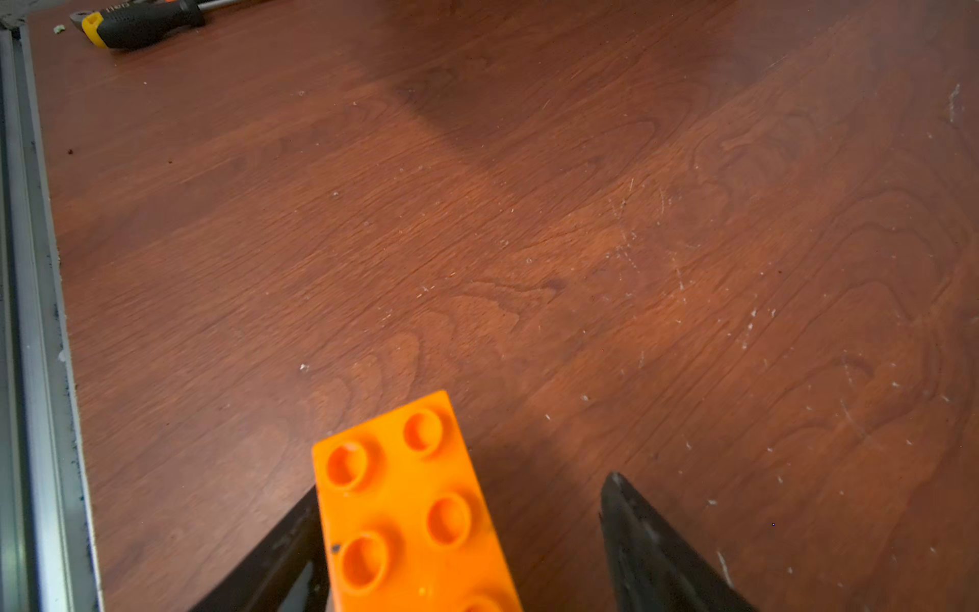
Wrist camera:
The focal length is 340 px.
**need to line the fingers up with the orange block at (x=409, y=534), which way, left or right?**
left

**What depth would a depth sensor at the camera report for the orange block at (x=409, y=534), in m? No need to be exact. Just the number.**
0.06

